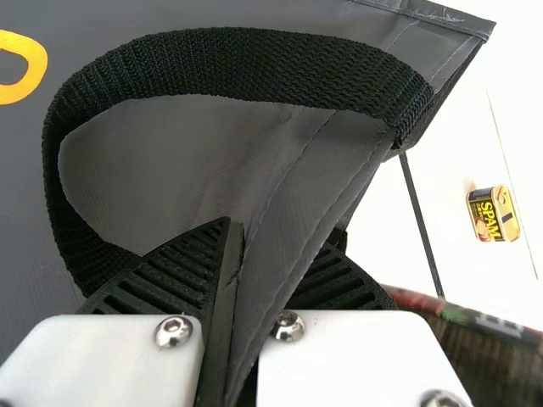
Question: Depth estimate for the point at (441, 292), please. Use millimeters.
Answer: Around 522 millimeters.

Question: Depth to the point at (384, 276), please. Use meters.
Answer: Around 0.469 meters.

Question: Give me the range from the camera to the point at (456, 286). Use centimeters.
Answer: Around 54.2 centimeters.

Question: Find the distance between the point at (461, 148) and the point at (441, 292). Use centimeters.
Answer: Around 26.0 centimeters.

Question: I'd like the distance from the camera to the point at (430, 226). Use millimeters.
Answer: Around 527 millimeters.

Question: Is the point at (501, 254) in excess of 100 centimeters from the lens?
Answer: No.

